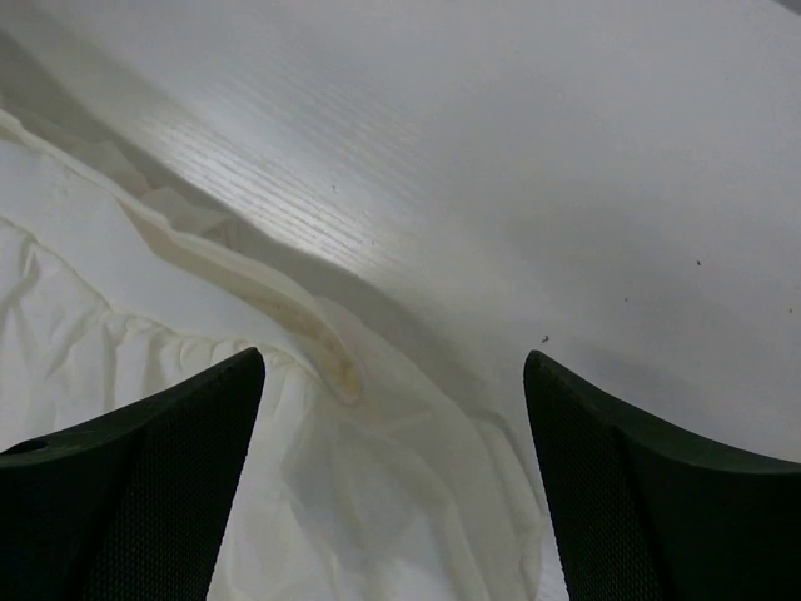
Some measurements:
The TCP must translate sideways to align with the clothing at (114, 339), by 10.7 cm left.
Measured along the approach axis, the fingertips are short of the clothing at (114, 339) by 2.4 cm.
